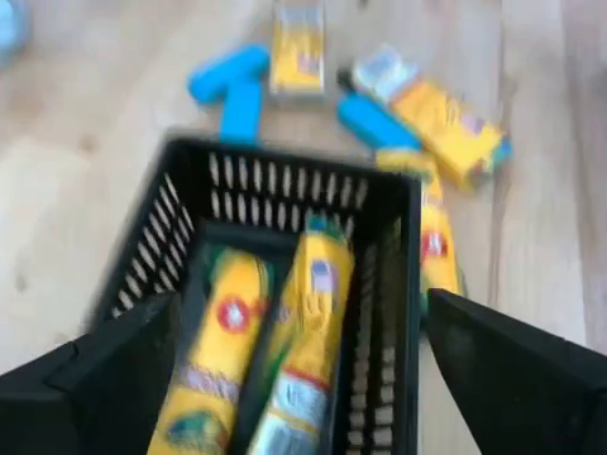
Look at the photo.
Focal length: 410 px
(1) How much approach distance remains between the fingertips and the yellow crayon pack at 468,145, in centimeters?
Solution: 14.9 cm
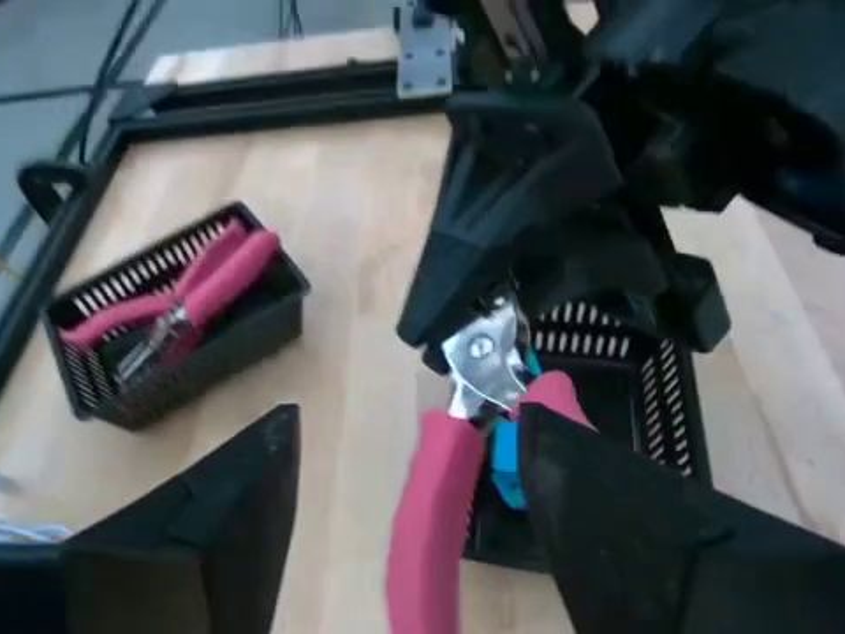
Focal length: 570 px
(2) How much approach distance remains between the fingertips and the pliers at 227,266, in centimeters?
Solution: 26.1 cm
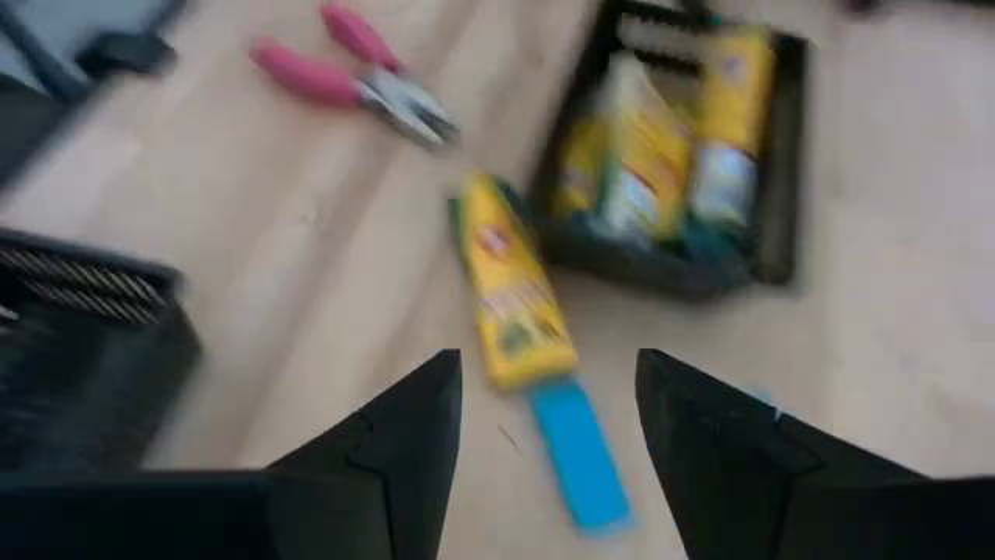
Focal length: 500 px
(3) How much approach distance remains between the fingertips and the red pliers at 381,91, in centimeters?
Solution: 20.0 cm
